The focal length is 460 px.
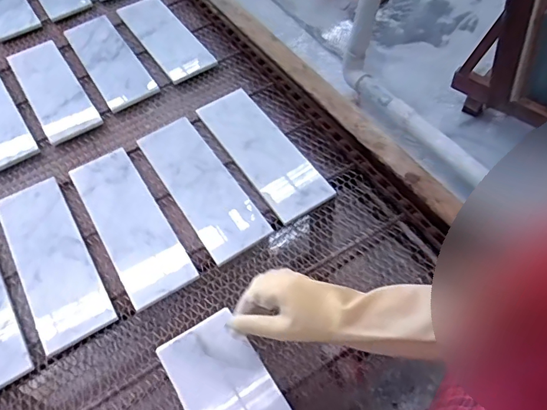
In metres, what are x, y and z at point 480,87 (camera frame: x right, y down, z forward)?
(0.987, -0.560, 2.202)

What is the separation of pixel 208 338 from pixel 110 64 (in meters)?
0.71

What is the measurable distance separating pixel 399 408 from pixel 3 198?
3.662 feet

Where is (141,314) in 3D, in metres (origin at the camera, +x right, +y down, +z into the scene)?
(-0.198, 0.163, 0.691)

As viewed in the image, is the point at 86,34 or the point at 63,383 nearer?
the point at 63,383

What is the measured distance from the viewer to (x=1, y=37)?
1143 mm

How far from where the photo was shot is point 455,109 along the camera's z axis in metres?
2.29

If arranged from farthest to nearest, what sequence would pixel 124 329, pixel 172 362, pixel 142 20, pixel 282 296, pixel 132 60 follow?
1. pixel 142 20
2. pixel 132 60
3. pixel 124 329
4. pixel 172 362
5. pixel 282 296

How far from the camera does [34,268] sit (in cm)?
72.8

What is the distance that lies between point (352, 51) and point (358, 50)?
0.03 metres

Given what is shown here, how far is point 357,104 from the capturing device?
2.30 m

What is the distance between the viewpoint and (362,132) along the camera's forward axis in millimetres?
887

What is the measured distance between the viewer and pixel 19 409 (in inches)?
24.69

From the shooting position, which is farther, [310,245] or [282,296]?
[310,245]

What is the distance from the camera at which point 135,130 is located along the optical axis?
0.93 metres

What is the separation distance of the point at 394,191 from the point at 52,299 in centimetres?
57.6

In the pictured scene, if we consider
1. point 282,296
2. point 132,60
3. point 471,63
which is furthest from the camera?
point 471,63

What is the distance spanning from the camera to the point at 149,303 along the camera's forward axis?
2.278ft

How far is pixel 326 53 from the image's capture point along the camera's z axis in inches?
110.22

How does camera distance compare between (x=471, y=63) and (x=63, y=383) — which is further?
(x=471, y=63)

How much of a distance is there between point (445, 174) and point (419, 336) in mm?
1568

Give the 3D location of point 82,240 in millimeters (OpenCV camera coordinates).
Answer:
(-315, 58, 761)

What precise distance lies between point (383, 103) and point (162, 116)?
1332 millimetres
